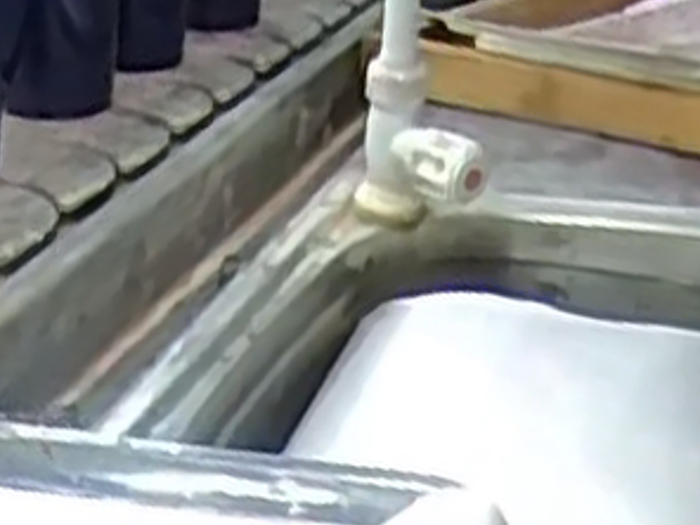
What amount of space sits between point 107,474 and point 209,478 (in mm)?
48

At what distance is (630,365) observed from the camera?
90.1 cm

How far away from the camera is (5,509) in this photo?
0.67 metres

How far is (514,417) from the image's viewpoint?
0.85m

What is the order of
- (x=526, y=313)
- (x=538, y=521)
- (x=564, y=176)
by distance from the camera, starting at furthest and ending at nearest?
(x=564, y=176) > (x=526, y=313) > (x=538, y=521)

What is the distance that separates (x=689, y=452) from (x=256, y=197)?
0.45m

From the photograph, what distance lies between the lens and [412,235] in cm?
101.2

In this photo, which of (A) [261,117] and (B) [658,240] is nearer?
(B) [658,240]

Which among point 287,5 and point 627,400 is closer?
point 627,400

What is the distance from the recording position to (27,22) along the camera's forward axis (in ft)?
3.55

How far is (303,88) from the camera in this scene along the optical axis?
1166 mm

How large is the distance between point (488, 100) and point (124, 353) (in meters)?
0.48

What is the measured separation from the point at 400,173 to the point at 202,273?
0.13 meters

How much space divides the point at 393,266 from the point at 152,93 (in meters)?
0.27

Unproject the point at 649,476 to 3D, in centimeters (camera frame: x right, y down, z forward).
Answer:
(14.9, 10.7, 80.9)

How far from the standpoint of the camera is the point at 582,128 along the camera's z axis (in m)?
1.16

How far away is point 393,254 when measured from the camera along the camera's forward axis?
39.20 inches

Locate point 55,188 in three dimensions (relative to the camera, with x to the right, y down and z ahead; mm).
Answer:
(-175, -45, 983)

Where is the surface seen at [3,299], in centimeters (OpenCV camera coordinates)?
(-16.6, 1.7, 79.2)

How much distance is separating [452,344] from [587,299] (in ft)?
0.46

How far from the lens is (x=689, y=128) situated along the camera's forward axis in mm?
1112

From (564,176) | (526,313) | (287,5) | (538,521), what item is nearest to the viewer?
(538,521)

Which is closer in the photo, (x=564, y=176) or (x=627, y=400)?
(x=627, y=400)
